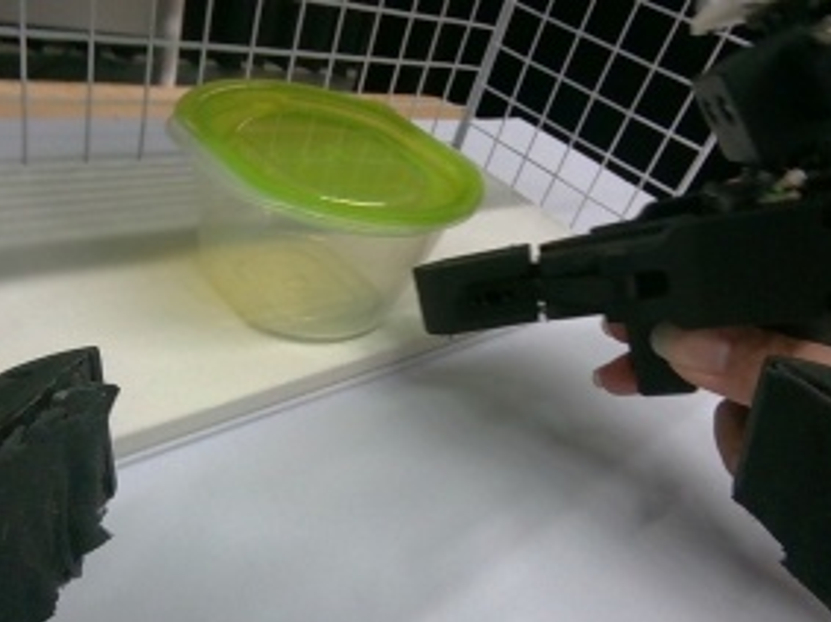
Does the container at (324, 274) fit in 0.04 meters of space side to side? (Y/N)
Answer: N.
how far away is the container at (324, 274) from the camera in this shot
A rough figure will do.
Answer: Close to 0.21 meters.
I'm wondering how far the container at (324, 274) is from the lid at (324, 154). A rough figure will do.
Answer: Around 0.05 meters.
